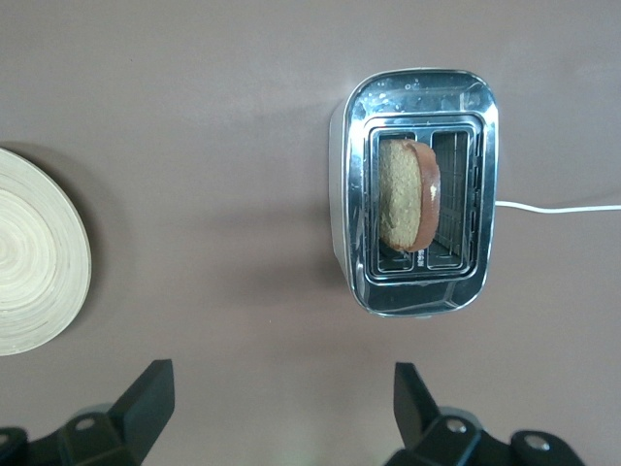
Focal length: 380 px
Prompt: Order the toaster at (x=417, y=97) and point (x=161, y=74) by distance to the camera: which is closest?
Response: The toaster at (x=417, y=97)

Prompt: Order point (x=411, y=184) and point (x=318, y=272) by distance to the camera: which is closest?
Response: Point (x=411, y=184)

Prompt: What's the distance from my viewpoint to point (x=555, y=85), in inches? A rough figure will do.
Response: 21 in

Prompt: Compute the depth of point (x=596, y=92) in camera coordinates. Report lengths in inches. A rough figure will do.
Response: 21 in

